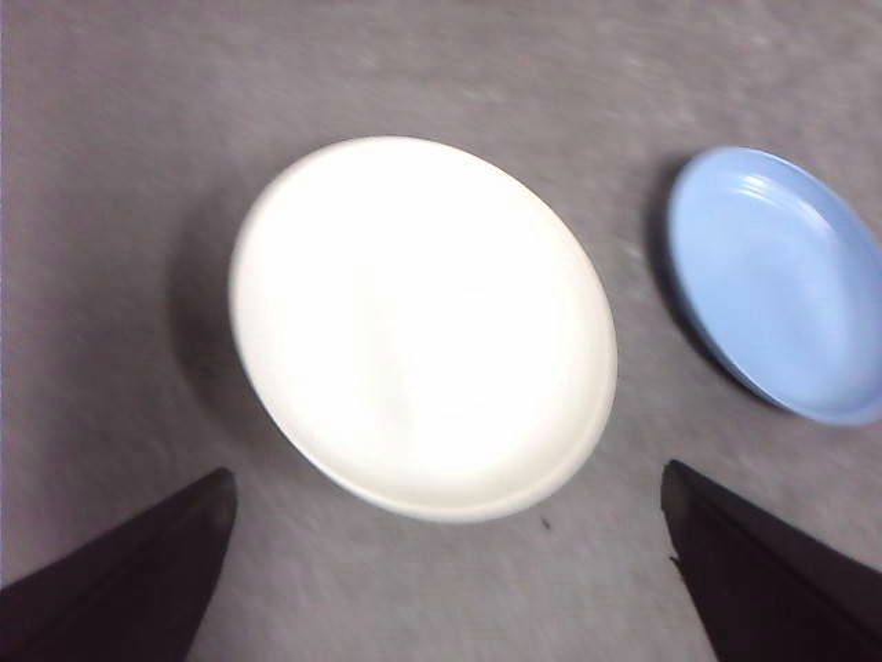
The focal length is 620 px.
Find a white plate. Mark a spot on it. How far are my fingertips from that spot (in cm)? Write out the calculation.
Where the fingertips would meet: at (456, 482), depth ≈ 12.3 cm
White plate: at (423, 323), depth ≈ 34.3 cm
Ahead = object depth - fingertip depth = 34.3 - 12.3 = 22.0 cm
Right of the fingertips ≈ -1.6 cm
Down from the fingertips ≈ -3.4 cm
Total distance = √(ahead² + right² + down²) = √(22.0² + (-1.6)² + (-3.4)²) = 22.3 cm
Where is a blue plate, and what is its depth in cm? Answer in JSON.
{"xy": [780, 282], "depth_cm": 45.3}
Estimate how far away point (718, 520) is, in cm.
9.8
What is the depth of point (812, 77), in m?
0.58
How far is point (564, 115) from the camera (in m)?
0.44
